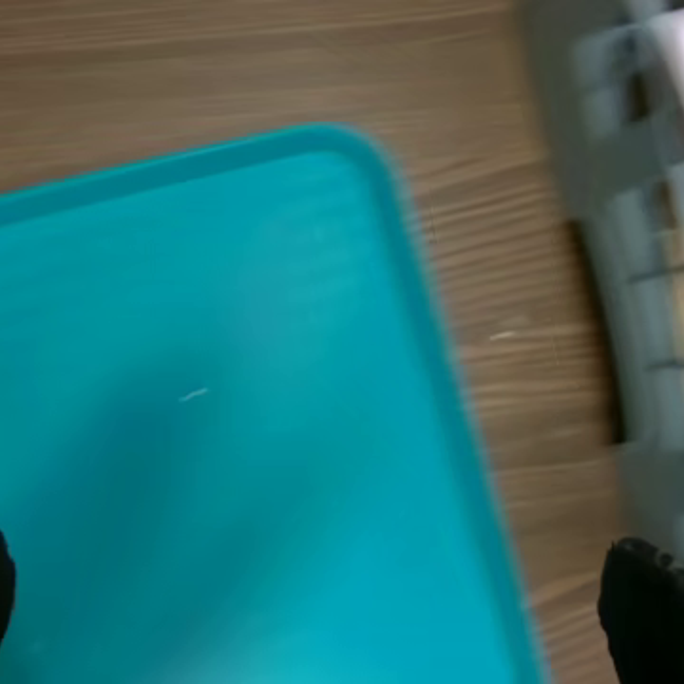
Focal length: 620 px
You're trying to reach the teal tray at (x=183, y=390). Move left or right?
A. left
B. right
A.

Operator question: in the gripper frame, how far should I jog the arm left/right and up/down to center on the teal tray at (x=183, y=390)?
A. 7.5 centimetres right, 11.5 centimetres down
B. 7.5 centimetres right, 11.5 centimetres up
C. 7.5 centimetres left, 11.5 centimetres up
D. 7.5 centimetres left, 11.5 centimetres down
D.

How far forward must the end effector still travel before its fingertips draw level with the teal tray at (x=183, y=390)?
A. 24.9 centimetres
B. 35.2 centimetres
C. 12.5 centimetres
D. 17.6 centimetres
A.

